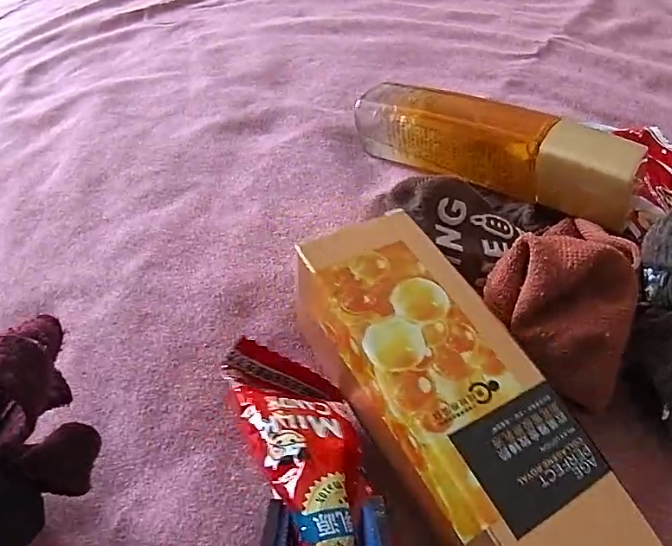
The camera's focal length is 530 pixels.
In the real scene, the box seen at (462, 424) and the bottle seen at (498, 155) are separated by 4.6 inches, point to point.
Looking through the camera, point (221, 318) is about 7.0 inches away.
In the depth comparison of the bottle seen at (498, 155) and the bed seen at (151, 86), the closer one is the bottle.
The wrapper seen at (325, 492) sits 4.2 inches from the camera.
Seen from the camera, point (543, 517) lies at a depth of 3.7 inches.
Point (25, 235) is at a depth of 8.8 inches.
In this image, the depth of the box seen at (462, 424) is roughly 4.3 inches.
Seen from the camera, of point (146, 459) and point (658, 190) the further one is point (658, 190).
